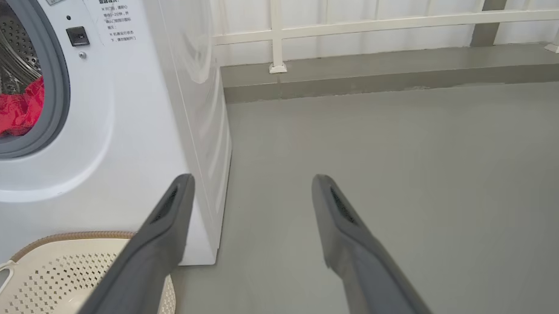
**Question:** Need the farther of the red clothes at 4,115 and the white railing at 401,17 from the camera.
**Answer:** The white railing

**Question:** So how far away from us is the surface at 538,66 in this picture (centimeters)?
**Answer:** 120.9 centimeters

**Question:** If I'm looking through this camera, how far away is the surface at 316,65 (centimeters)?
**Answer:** 136.2 centimeters

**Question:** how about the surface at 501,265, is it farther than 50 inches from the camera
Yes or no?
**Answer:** No

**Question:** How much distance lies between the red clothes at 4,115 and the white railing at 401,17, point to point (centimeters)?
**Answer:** 137.3 centimeters

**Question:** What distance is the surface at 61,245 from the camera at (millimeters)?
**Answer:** 501 millimeters

